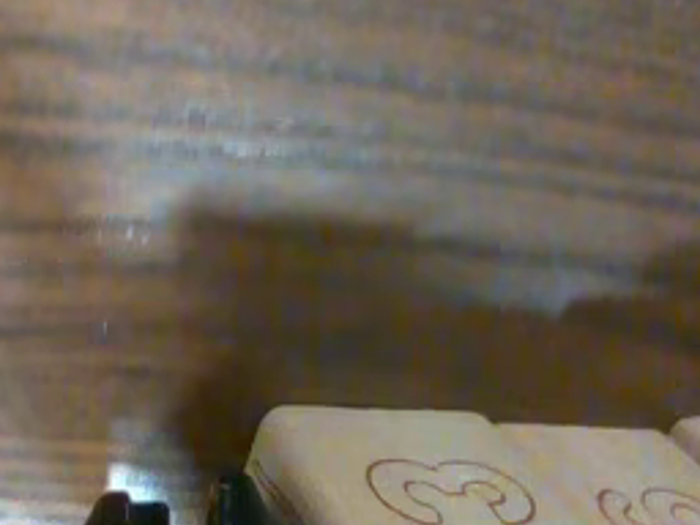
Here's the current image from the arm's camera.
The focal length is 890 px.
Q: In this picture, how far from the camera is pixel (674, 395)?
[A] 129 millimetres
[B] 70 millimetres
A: [A] 129 millimetres
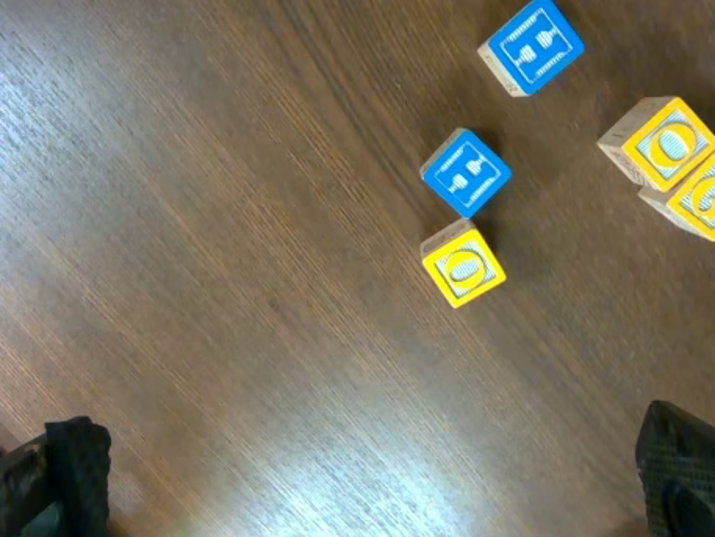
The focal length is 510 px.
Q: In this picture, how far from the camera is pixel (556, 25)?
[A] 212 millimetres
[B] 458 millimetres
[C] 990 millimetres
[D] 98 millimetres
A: [A] 212 millimetres
